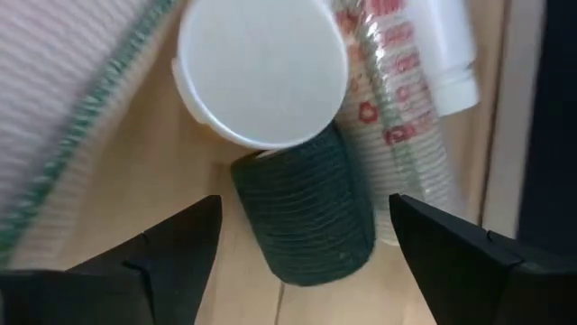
Operator: If the robot picked up the white-capped bottle seen at (261, 73) and carried it over to the dark green roll seen at (306, 225), would it move up or down in the image? Return JSON.
Robot: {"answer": "down"}
Operator: Would you say the white-capped bottle seen at (261, 73) is to the left of my fingertips? Return JSON.
Robot: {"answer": true}
